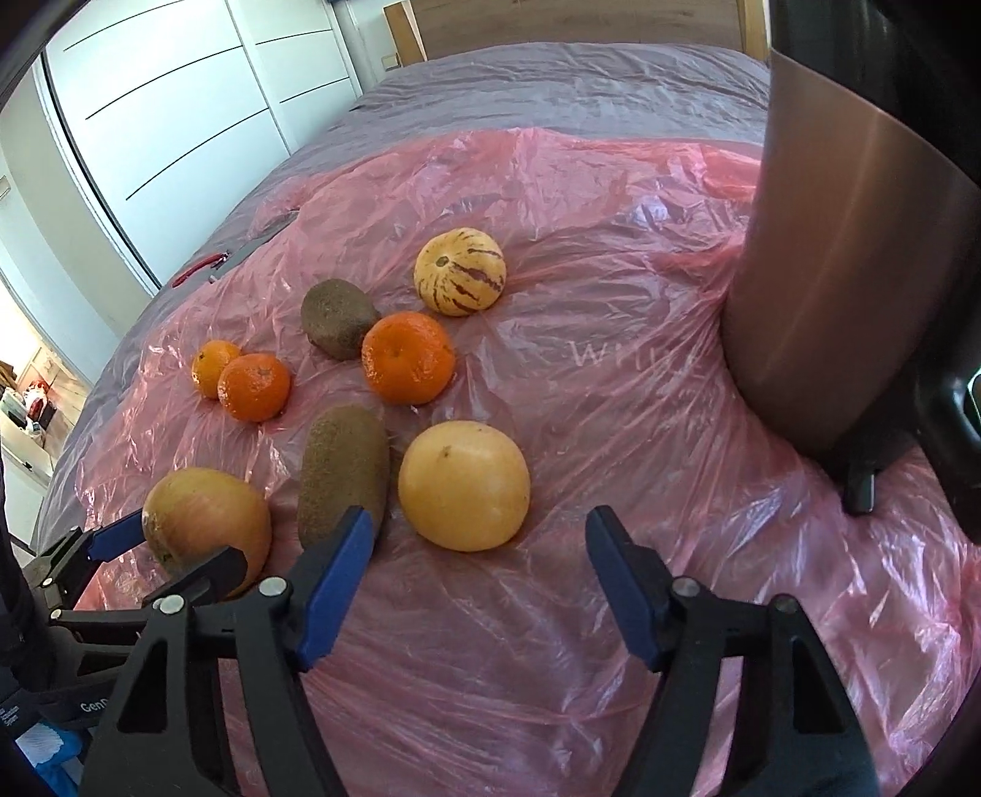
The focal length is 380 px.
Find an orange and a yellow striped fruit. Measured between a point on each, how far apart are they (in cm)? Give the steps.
Orange: pixel (406, 352), depth ≈ 16.9 cm
Yellow striped fruit: pixel (461, 272), depth ≈ 19.3 cm
Gap in the image plane ≈ 5.3 cm
Depth gap = 19.3 - 16.9 = 2.4 cm
Distance = √(gap in the image plane² + depth gap²) = √(5.3² + 2.4²) = 5.8 cm
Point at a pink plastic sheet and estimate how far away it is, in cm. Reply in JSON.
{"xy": [471, 674], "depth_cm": 10.5}
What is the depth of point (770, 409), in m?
0.137
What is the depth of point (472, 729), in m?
0.093
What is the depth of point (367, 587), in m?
0.139
